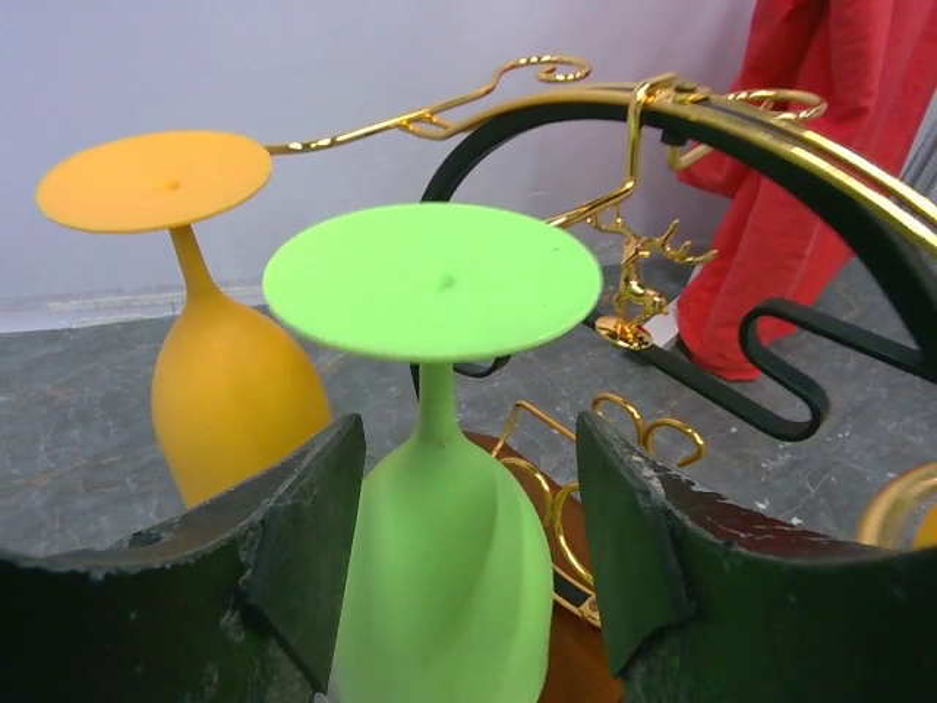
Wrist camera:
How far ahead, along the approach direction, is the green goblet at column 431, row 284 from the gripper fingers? In the pointing direction, the distance still to close between the jaws and the green goblet at column 431, row 284 is 0.8 cm.
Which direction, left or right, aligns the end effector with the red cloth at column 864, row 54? The red cloth at column 864, row 54 is positioned to the gripper's right.
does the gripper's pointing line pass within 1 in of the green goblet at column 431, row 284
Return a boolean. False
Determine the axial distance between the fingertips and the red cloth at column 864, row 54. Projected onto the approach axis, the distance from the fingertips to the red cloth at column 864, row 54 comes to 26.9 cm.
